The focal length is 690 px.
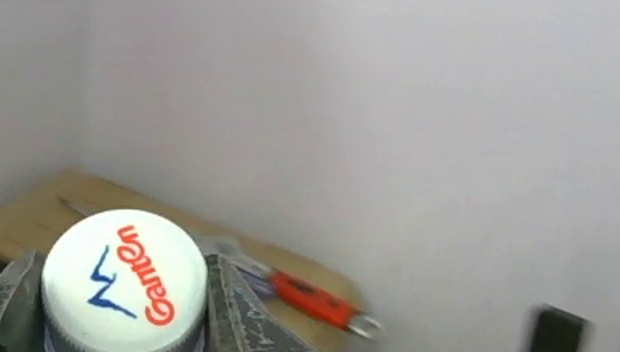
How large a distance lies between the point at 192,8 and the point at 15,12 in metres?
0.209

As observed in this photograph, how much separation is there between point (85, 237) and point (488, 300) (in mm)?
726

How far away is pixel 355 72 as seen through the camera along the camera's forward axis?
771mm

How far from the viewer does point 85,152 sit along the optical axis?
95.8cm

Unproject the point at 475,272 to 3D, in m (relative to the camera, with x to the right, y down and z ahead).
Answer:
(0.172, 0.105, 0.796)

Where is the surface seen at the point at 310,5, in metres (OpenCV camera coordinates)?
(-0.002, -0.184, 0.764)

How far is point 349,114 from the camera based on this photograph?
79.0 cm

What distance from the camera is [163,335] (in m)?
0.094

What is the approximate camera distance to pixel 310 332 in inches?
28.16

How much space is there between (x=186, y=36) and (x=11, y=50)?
21.0cm

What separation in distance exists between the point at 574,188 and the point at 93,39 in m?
0.591

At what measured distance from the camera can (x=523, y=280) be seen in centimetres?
78.0

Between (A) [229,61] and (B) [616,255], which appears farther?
(A) [229,61]

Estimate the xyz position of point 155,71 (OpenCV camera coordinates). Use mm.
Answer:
(-197, -134, 866)

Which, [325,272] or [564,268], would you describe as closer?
[564,268]

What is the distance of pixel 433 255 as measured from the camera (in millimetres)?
808

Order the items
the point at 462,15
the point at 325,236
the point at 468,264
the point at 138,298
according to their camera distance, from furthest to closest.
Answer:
the point at 325,236
the point at 468,264
the point at 462,15
the point at 138,298

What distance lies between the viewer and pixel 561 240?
0.753 m

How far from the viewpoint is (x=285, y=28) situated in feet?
2.572

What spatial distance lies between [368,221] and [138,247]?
71.0 centimetres

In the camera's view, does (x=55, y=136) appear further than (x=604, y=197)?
Yes

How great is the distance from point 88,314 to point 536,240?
71.0 cm

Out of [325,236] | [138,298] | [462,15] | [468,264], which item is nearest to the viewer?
[138,298]
